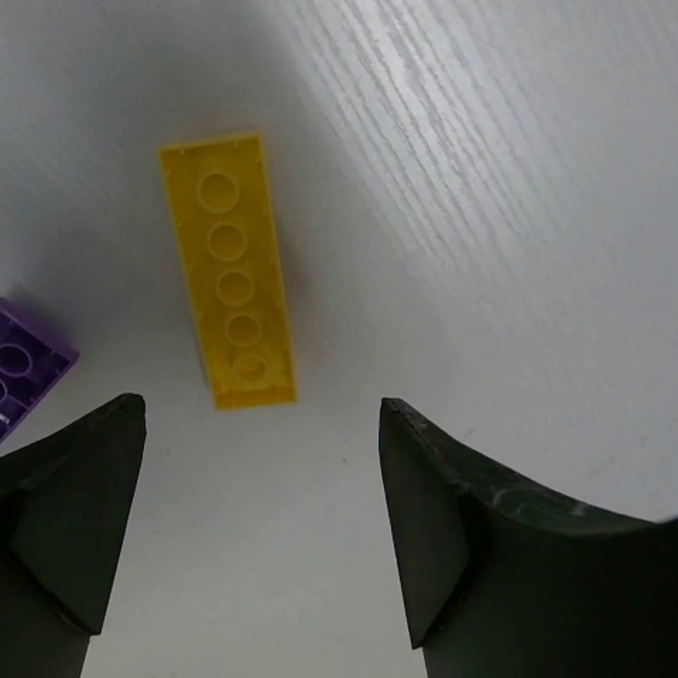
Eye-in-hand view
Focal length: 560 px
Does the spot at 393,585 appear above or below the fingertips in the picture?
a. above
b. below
b.
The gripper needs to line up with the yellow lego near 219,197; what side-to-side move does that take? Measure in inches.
0.5 in left
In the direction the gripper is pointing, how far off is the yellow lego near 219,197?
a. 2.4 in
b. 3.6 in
a.
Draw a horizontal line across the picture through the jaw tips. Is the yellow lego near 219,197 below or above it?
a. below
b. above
b.
